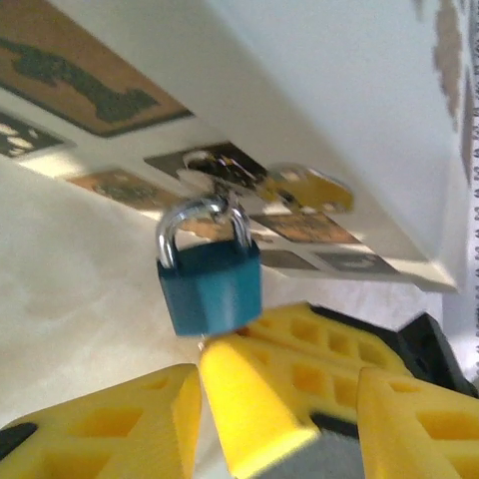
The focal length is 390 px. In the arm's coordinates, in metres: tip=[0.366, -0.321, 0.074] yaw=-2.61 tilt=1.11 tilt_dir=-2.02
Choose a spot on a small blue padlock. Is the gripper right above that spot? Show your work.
Small blue padlock: pixel (210, 281)
Spot straight below the gripper: (126, 357)
Error right in the picture ~ -0.012 m, ignoring height (the point only appears right of the landing spot because of the viewpoint)
Error up in the picture ~ 0.025 m
Picture right, in the arm's axes = (cos(yaw), sin(yaw)) = (cos(-2.61), sin(-2.61)) = (-0.862, -0.507)
Picture up, in the arm's axes = (-sin(yaw), cos(yaw)) = (0.507, -0.862)
Move = error right * picture right + error up * picture up = -0.012 * (-0.862, -0.507) + 0.025 * (0.507, -0.862) = (0.023, -0.015) m
Target = tip + move = (0.366, -0.321) + (0.023, -0.015) = (0.389, -0.336) m
Length of the move = sqrt(0.023**2 + (-0.015)**2) = 0.027 m
Lined up (within 0.02 m)? 0.027 >= 0.02, so no
